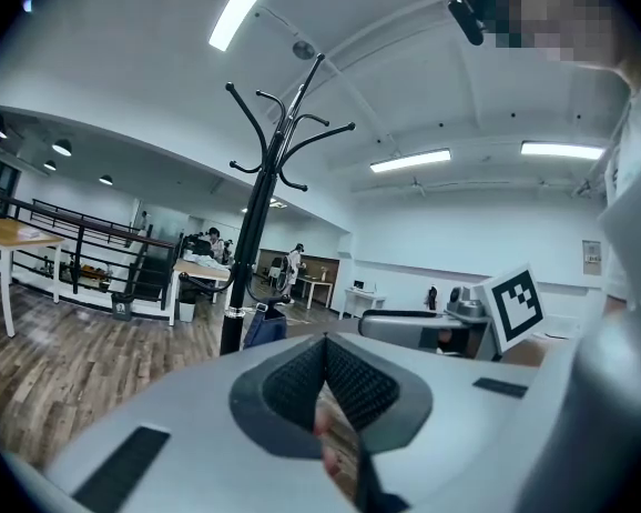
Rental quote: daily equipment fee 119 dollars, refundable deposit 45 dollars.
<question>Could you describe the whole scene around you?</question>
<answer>I'm in a spacious white room with bright strip lights on the ceiling and a wood-look floor. A black coat stand with curved hooks rises in front of me, with dark railings, tables and a few people farther back. A person is close by on the right, near a panel with a black-and-white square marker.</answer>
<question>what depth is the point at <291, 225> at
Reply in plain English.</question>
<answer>The estimated depth of the point at <291, 225> from the camera is 495 cm.</answer>
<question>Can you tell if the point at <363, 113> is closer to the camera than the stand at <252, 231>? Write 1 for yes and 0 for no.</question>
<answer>0</answer>
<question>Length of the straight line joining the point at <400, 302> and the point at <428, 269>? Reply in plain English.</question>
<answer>Measured in 3D, the distance from the point at <400, 302> to the point at <428, 269> is 86 cm.</answer>
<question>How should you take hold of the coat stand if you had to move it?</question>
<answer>Grip its central pole firmly and keep it upright so it doesn't tip over.</answer>
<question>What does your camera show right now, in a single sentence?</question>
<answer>My camera shows a large white-walled indoor space with a wooden floor, a tall black coat stand, tables and some people, seen past my gripper.</answer>
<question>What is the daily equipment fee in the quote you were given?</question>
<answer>119 dollars</answer>
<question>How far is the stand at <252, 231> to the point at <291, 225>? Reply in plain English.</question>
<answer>A string stretched from the stand at <252, 231> to the point at <291, 225> would measure 471 cm.</answer>
